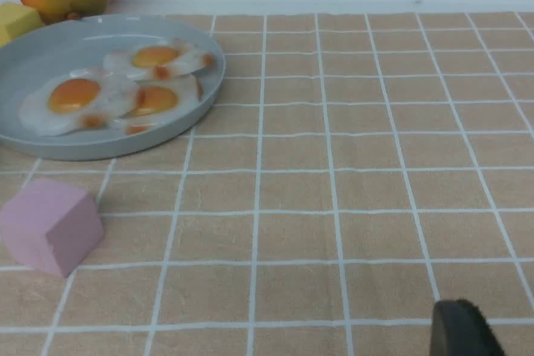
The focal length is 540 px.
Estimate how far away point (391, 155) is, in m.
0.365
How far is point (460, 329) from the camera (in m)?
0.095
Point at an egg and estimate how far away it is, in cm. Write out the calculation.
Pixel: (88, 96)
Edge pixels: (18, 111), (138, 90)
Size in the image = sqrt((138 - 18)^2 + (111 - 90)^2) = 122 px
Physical size: about 8.5 cm
Distance from the camera = focal length * physical size / size in the image = 540 * 8.5 / 122 = 37.6 cm
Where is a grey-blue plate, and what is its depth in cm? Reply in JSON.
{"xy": [67, 46], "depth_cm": 46.4}
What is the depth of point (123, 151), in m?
0.359
